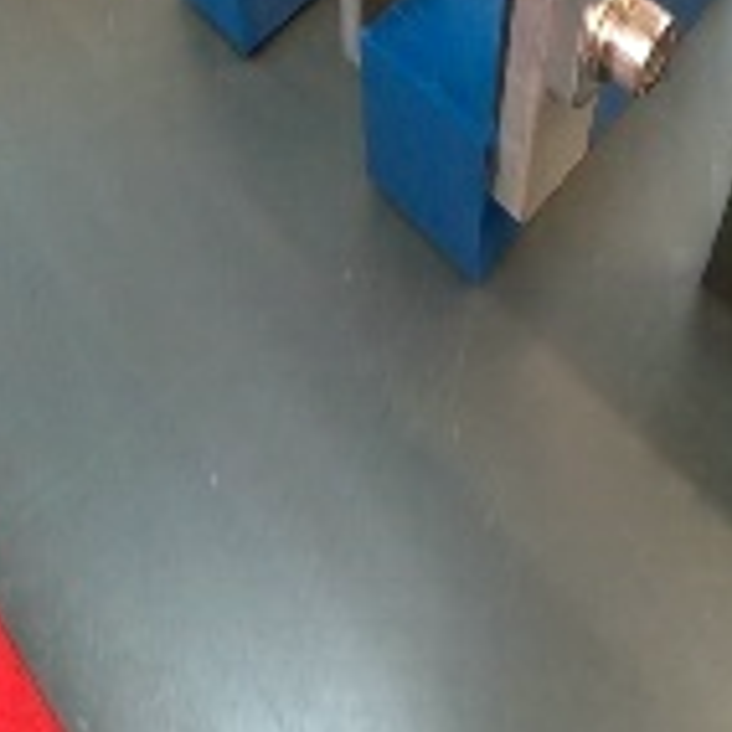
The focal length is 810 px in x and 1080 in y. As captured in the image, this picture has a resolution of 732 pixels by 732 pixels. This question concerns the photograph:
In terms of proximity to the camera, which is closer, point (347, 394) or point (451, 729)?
point (451, 729)

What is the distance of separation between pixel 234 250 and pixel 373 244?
1.11 inches

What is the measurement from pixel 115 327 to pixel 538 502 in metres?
0.084

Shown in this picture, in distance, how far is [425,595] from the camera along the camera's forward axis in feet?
0.440

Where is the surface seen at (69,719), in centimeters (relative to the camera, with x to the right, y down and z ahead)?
(-4.5, 4.0, 13.1)

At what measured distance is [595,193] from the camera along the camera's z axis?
0.164 meters

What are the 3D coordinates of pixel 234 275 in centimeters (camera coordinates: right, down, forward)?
(-2.6, -1.4, 16.2)

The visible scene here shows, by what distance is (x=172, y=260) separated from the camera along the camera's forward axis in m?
0.164

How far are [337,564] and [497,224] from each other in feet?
0.181

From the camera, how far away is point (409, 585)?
0.443ft

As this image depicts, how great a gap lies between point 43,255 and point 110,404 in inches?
1.28

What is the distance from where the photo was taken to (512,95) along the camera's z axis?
12.7 centimetres

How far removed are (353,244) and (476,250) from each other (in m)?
0.026

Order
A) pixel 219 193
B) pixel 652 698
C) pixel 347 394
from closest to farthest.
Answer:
pixel 652 698
pixel 347 394
pixel 219 193

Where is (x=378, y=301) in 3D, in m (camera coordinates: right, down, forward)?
(0.003, -0.010, 0.157)

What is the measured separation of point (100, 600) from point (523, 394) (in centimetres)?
7.7

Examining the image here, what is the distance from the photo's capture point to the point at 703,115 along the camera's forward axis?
6.69 inches

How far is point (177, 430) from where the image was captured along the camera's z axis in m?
0.149

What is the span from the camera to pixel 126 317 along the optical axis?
0.160 m

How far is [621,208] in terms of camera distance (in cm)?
16.2

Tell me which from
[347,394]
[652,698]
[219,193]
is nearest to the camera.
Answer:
[652,698]

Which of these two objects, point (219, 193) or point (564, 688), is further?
point (219, 193)
